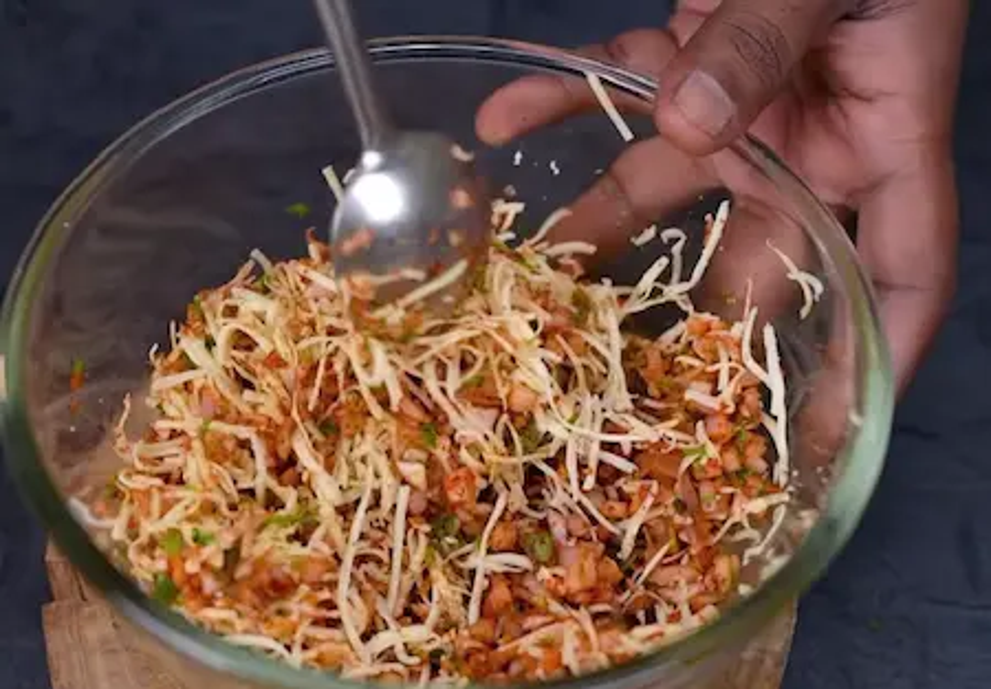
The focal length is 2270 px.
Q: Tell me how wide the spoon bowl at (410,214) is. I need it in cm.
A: 4.2 centimetres
